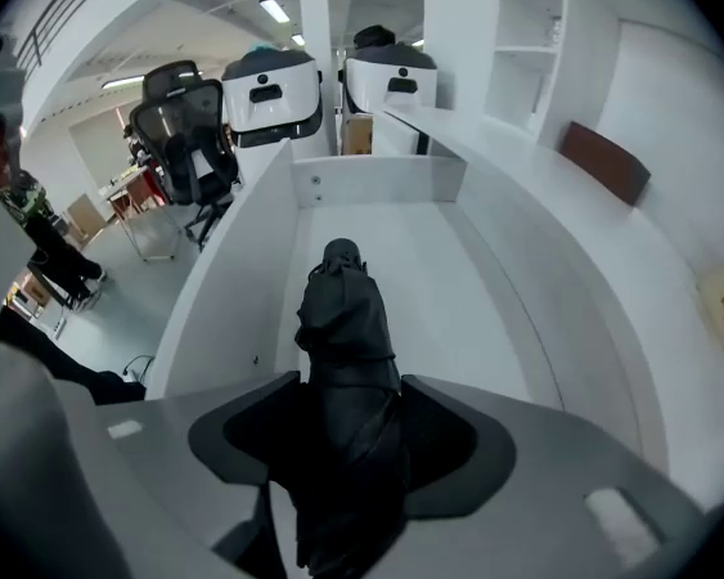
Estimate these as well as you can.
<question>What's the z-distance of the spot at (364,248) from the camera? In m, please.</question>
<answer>~0.254 metres</answer>
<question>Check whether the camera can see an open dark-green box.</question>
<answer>Nope</answer>
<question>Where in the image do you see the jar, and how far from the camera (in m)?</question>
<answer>Jar not visible</answer>
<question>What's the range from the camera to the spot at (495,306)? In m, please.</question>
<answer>~0.203 metres</answer>
